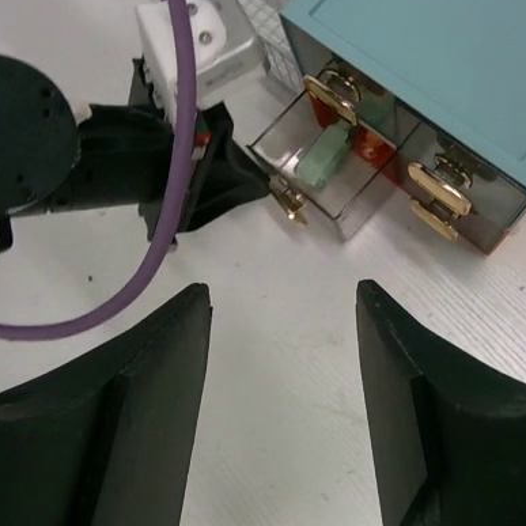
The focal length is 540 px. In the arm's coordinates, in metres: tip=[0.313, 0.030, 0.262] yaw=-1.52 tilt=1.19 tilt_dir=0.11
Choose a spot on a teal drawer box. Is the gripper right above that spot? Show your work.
Teal drawer box: at (509, 14)
Spot straight below the gripper: (348, 355)
Offset right in the picture ~ 0.097 m
Offset up in the picture ~ 0.151 m
Picture right, in the arm's axes = (cos(yaw), sin(yaw)) = (cos(-1.52), sin(-1.52)) = (0.051, -0.999)
Picture up, in the arm's axes = (-sin(yaw), cos(yaw)) = (0.999, 0.051)
Move = offset right * picture right + offset up * picture up = 0.097 * (0.051, -0.999) + 0.151 * (0.999, 0.051) = (0.156, -0.089) m
Target = tip + move = (0.313, 0.030) + (0.156, -0.089) = (0.469, -0.059) m
Distance to move = sqrt(0.156**2 + (-0.089)**2) = 0.180 m
Lined up (within 0.02 m)? 0.180 >= 0.02, so no
